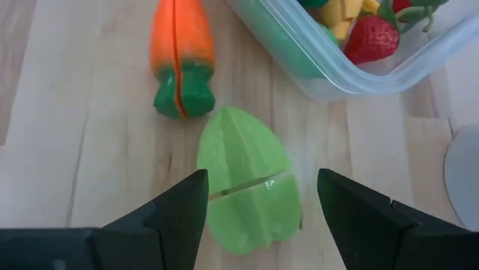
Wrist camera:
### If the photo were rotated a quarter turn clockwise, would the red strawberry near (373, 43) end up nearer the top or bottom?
bottom

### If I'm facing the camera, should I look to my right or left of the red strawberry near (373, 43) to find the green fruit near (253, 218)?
right

